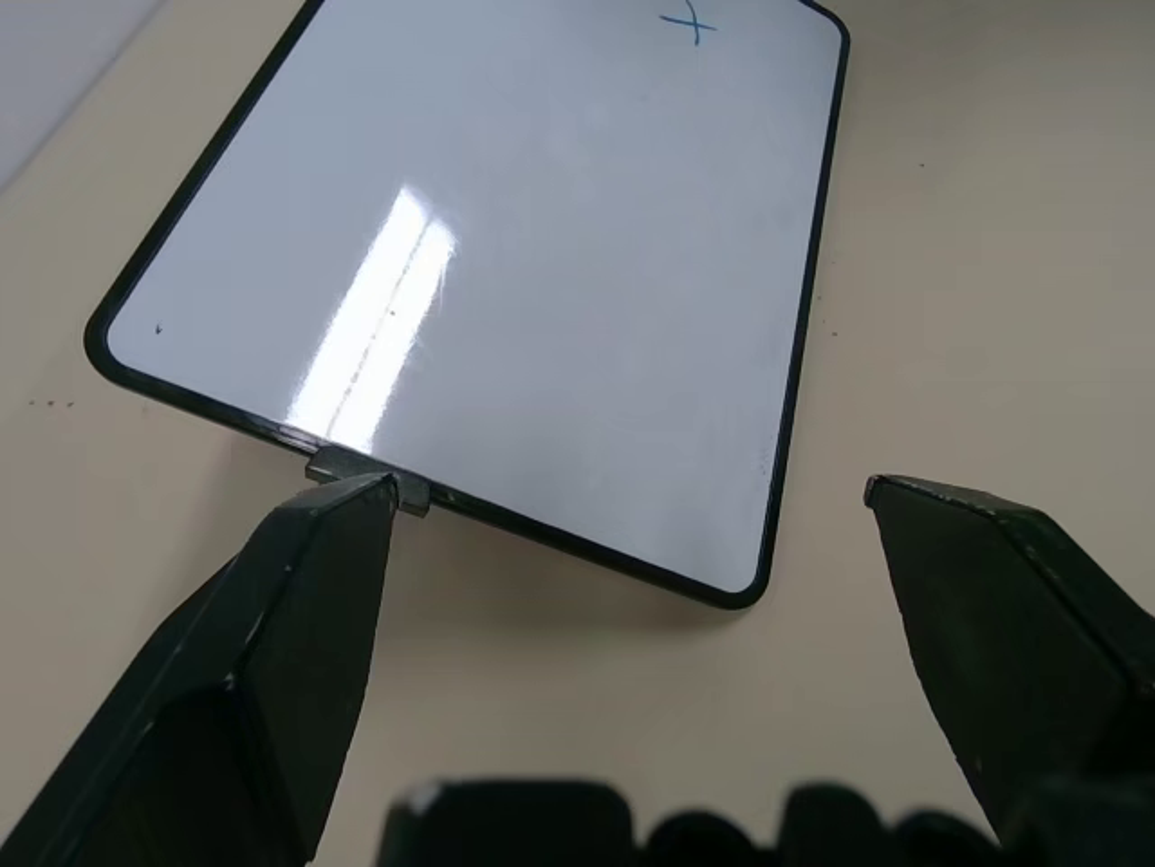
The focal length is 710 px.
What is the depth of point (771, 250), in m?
0.214
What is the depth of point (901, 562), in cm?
9.5
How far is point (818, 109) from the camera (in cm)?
24.3
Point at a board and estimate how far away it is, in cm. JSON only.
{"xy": [491, 248], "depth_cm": 17.7}
